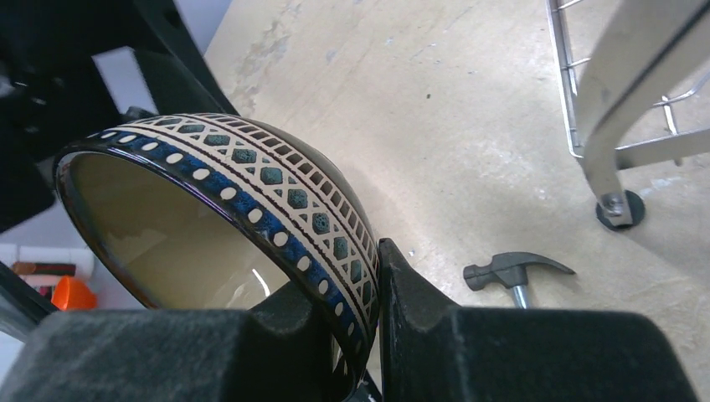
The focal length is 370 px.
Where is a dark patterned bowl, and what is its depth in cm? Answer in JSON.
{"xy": [176, 179], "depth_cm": 7.7}
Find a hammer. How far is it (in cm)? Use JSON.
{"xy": [506, 272], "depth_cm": 23.0}
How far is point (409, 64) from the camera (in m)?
0.336
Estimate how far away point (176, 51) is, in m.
0.151
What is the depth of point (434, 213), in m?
0.289
